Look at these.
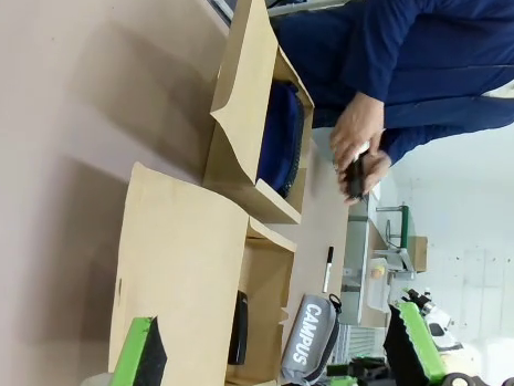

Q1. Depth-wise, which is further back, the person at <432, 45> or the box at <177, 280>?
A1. Looks like the person.

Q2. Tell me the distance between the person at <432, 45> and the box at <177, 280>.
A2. They're about 68cm apart.

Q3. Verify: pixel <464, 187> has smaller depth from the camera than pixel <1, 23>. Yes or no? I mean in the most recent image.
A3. no

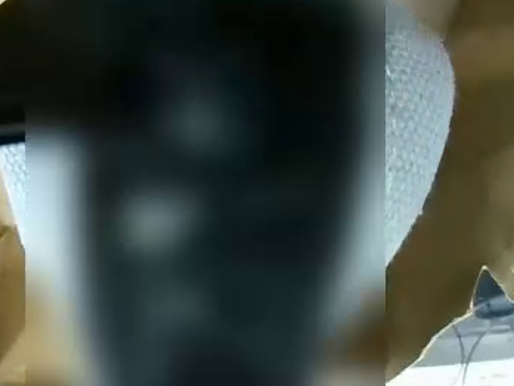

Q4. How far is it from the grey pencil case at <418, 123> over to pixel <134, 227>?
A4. Close to 5cm.

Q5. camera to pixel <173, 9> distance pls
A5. Estimated at 6cm.

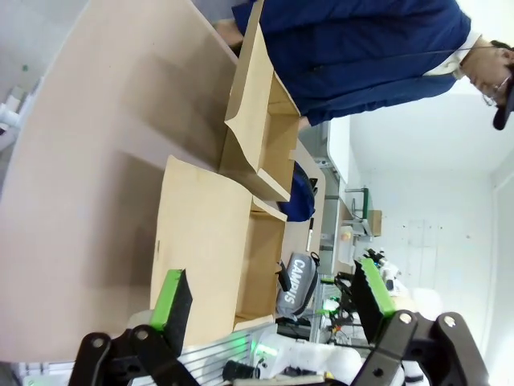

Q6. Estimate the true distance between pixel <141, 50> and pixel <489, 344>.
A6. Straight line: 403cm.

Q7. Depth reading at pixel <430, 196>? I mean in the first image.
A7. Estimated at 359cm.

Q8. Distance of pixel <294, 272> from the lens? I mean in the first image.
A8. Roughly 89cm.

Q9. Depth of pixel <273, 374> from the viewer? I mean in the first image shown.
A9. 60cm.

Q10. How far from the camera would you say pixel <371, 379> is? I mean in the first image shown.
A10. 51cm from the camera.

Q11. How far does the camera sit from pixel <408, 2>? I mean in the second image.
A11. About 15cm.

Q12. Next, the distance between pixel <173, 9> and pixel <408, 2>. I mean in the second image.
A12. About 10cm apart.

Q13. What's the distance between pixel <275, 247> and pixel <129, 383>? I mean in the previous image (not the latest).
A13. They're about 3cm apart.

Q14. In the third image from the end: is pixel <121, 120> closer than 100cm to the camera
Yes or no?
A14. yes

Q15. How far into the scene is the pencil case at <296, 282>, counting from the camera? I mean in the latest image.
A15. About 90cm.

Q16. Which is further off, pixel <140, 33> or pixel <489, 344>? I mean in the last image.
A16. Pixel <489, 344> is further away.

